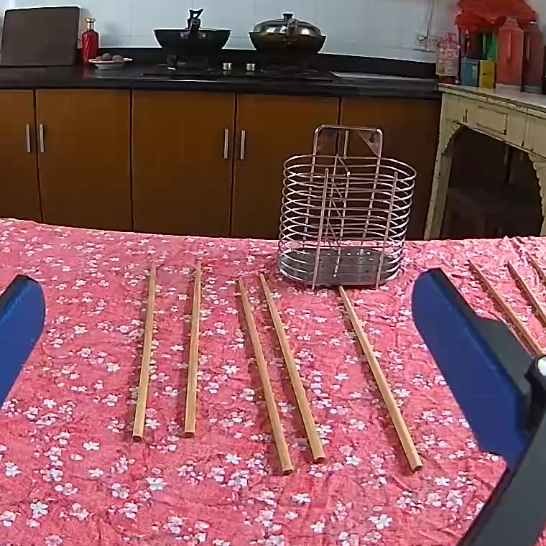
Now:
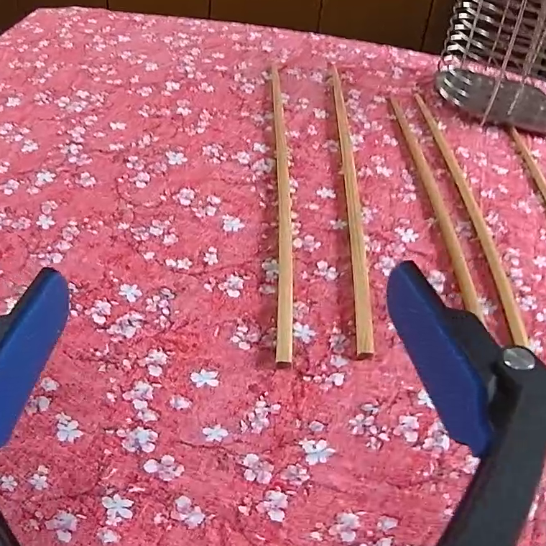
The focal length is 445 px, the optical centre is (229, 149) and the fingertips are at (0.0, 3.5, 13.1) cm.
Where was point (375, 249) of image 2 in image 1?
[206, 378]
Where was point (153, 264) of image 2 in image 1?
[63, 389]
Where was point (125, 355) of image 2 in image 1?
[45, 434]
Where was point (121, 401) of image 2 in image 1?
[43, 456]
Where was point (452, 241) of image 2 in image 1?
[263, 371]
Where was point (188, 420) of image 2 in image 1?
[81, 466]
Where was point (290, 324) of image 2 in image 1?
[143, 419]
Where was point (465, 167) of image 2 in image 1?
[289, 321]
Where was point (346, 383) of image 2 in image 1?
[177, 450]
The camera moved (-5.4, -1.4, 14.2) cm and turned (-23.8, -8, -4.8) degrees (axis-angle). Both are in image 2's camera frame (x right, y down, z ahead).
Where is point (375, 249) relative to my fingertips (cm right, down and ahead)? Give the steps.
In image 1: (206, 378)
Lens distortion: too large to triangulate
Depth: about 21.3 cm
Right of the camera: about 7.4 cm
Down from the camera: about 5.1 cm
From the fingertips = (right, down, depth) - fingertips = (7.4, 5.1, 21.3) - (0.0, 3.5, 13.1) = (7.4, 1.6, 8.2) cm
Would the fingertips close on that exact spot? no
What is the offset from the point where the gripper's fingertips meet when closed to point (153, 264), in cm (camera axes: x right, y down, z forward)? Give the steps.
In image 1: (63, 389)
Lens distortion: too large to triangulate
Depth: about 19.9 cm
Right of the camera: about -3.5 cm
Down from the camera: about 5.3 cm
From the fingertips = (right, down, depth) - fingertips = (-3.5, 5.3, 19.9) - (0.0, 3.5, 13.1) = (-3.5, 1.8, 6.8) cm
Would the fingertips close on that exact spot? no
